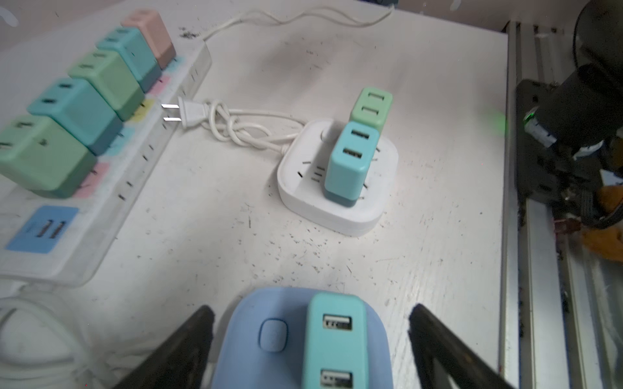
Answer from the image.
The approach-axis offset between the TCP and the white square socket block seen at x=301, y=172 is 11.5 cm.
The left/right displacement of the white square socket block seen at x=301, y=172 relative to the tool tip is 0.5 cm to the left.
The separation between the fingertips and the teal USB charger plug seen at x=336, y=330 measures 1.4 cm.
